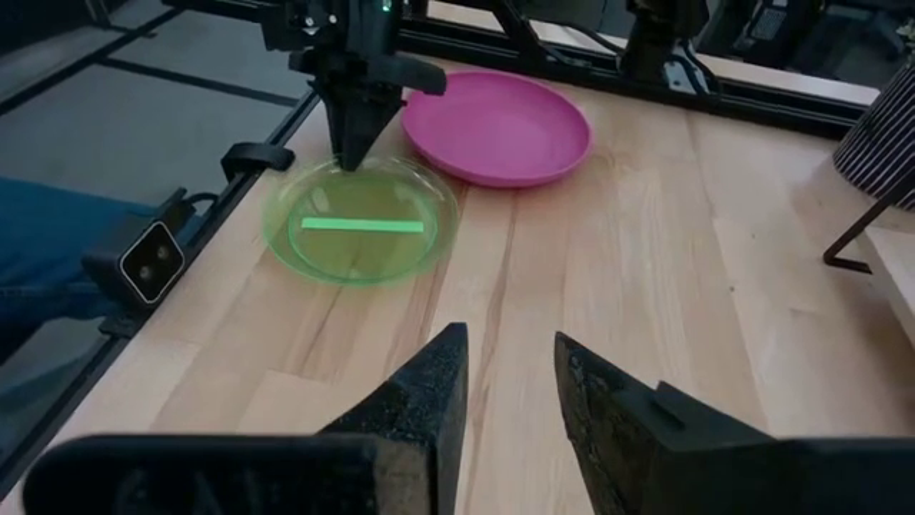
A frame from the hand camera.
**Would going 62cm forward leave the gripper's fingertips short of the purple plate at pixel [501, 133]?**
No

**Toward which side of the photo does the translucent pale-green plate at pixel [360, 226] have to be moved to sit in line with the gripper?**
Right

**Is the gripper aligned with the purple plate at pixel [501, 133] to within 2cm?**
No

